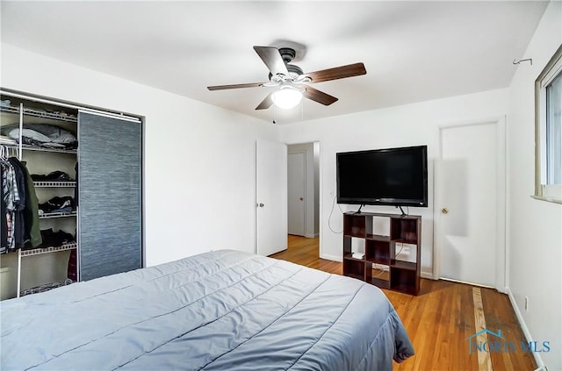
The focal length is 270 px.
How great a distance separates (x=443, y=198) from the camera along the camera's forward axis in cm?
340

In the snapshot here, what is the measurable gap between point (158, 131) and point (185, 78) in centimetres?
73

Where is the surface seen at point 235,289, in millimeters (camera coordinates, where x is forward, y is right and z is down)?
(1561, -265, 613)

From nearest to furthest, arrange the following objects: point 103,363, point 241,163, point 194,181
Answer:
point 103,363
point 194,181
point 241,163

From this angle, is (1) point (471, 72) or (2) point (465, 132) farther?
(2) point (465, 132)

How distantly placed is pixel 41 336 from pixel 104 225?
176 cm

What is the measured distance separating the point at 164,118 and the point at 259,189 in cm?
182

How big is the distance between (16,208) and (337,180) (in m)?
3.30

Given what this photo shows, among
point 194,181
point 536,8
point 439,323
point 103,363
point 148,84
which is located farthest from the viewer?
point 194,181

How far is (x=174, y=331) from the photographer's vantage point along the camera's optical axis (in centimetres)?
114

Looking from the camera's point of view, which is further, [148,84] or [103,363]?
[148,84]

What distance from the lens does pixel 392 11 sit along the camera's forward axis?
1645mm

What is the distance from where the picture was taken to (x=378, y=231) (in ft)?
12.5

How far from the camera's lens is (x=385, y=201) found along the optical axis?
3281 mm

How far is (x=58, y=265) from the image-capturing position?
281cm

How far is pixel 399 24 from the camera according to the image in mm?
1774

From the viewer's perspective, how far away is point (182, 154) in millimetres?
3295

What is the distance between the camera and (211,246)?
366cm

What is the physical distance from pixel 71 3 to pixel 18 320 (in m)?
1.75

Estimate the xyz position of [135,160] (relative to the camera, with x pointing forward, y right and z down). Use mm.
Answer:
(2893, -1581, -267)

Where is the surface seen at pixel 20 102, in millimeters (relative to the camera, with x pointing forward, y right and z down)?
(2469, -2417, -774)

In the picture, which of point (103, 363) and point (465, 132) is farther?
point (465, 132)

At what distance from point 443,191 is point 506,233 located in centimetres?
77
